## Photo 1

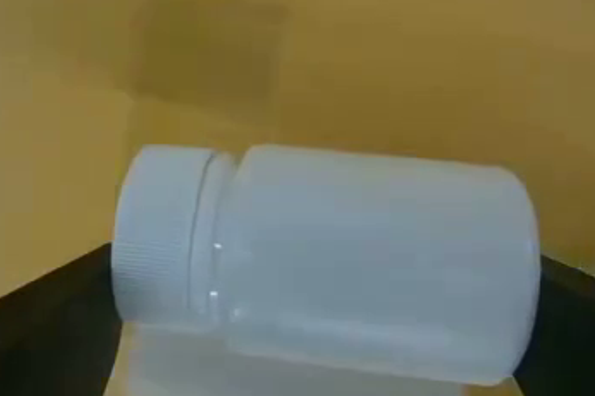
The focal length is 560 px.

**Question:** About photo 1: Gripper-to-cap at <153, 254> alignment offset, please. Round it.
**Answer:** Left 3 centimetres, up 1 centimetre

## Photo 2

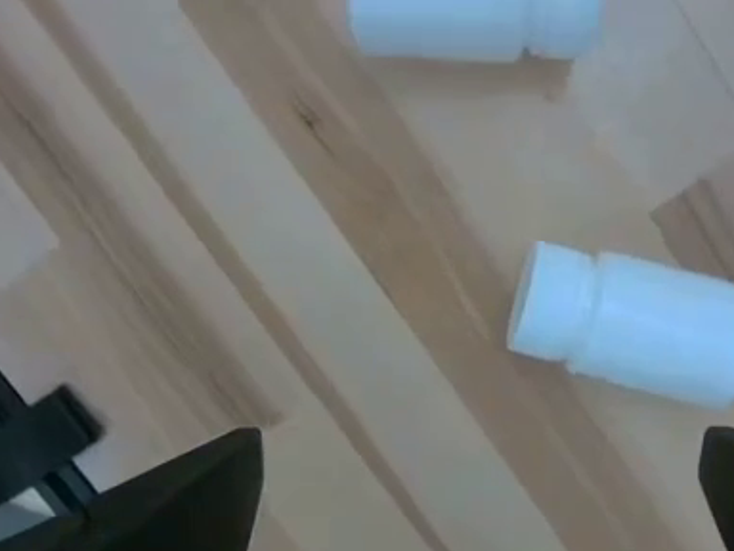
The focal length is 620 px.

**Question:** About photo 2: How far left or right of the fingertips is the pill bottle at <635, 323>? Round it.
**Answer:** Right 5 centimetres

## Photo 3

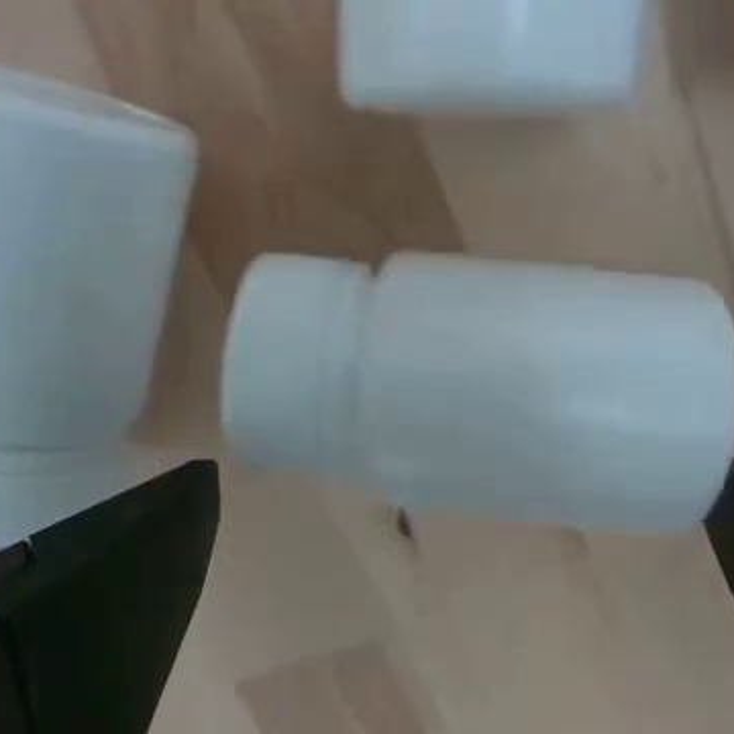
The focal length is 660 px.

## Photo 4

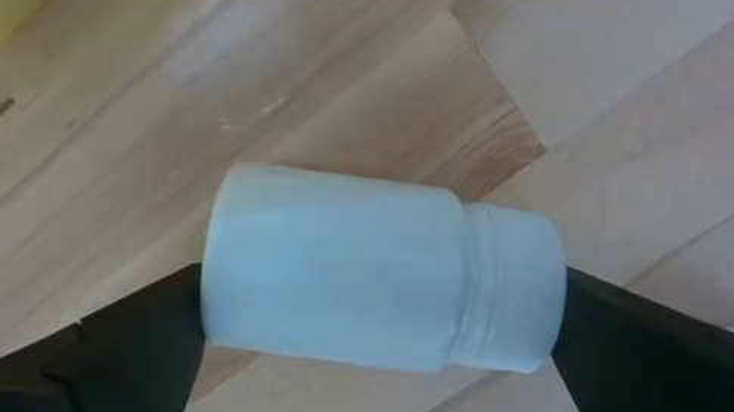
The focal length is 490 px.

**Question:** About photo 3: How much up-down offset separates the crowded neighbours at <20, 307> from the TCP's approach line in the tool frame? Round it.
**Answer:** Up 3 centimetres

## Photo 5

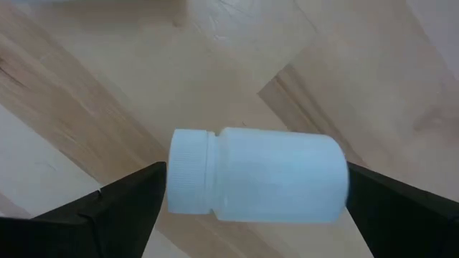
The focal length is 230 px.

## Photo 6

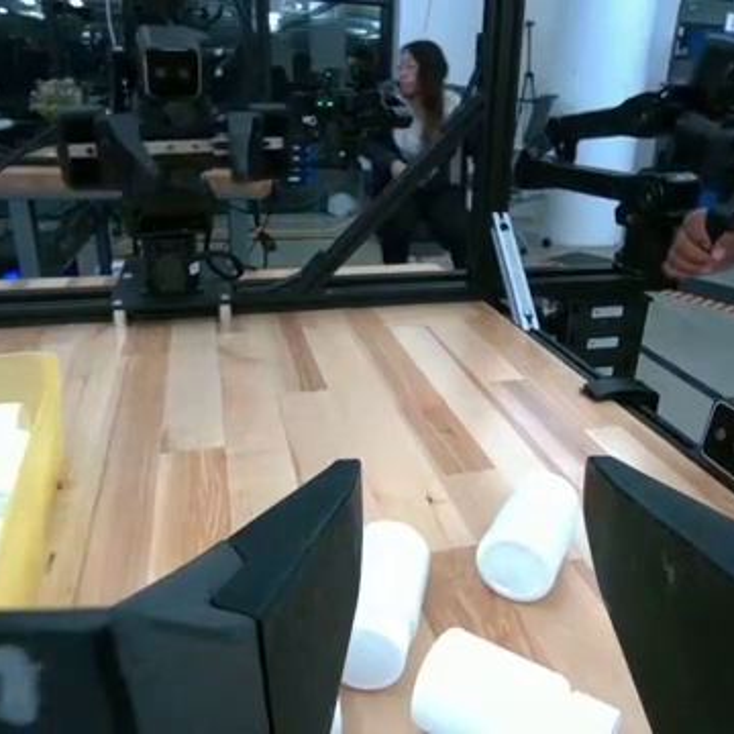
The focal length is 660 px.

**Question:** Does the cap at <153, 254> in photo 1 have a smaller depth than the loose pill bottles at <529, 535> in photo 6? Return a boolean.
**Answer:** True

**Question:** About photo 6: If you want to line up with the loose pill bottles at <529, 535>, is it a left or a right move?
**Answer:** Right

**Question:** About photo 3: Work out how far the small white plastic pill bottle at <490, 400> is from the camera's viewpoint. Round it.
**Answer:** 9 centimetres

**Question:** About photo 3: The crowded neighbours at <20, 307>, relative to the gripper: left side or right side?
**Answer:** Left

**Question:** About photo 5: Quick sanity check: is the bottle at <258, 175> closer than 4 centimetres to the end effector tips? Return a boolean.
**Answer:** True

